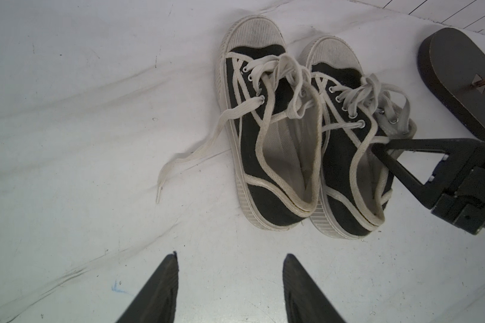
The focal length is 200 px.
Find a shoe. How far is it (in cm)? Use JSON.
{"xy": [367, 119], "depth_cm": 23.1}
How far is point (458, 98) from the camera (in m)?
0.321
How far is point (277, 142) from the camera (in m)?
0.235
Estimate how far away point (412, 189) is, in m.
0.198
